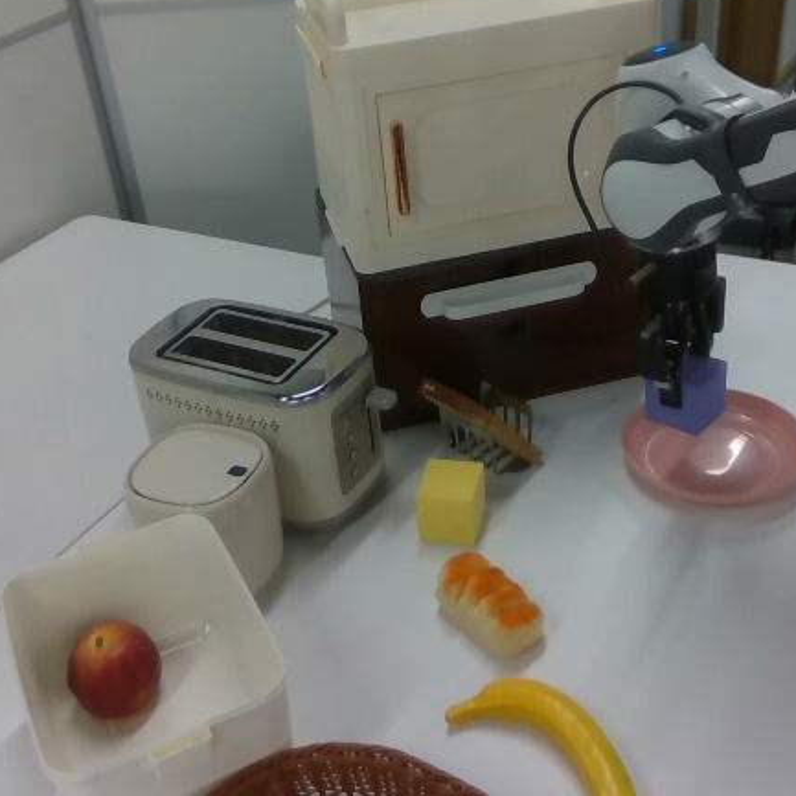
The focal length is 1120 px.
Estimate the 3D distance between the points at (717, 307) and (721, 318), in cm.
1.5
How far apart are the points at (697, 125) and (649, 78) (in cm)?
8.9
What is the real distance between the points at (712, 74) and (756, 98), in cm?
4.5
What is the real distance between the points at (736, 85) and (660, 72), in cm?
6.4
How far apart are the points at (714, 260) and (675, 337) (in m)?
0.085
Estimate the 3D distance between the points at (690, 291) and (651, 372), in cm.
9.2
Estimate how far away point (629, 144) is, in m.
0.895
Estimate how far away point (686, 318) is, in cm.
108.7
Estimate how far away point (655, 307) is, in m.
1.082
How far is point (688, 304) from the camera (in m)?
1.096
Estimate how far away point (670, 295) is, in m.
1.065
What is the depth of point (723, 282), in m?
1.136
